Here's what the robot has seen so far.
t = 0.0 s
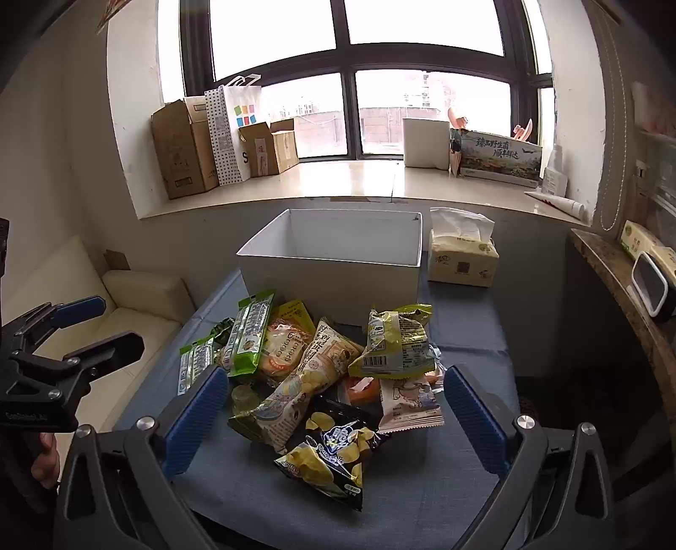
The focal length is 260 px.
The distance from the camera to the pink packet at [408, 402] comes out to 24.9 centimetres.
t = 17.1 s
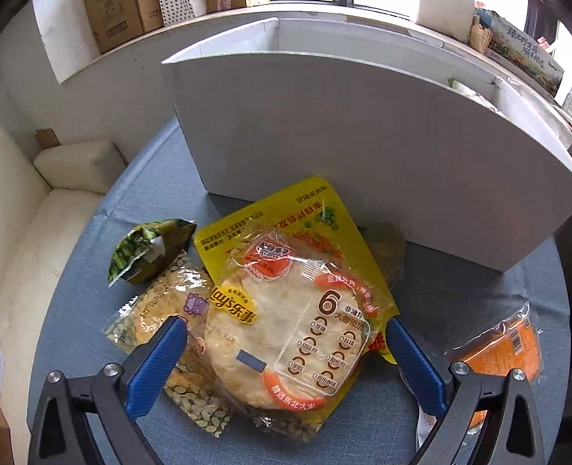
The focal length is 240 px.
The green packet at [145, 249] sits 13.2 centimetres from the camera.
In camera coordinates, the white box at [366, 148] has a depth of 11.6 centimetres.
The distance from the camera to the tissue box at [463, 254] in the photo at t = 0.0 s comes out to 42.8 centimetres.
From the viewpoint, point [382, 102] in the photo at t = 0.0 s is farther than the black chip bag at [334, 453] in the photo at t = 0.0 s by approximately 60.2 centimetres.
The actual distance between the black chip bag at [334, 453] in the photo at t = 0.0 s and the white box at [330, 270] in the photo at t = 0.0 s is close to 23.5 centimetres.
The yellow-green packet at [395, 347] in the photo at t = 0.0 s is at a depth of 27.1 centimetres.
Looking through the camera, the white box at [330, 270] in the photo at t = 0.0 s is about 36.1 centimetres away.
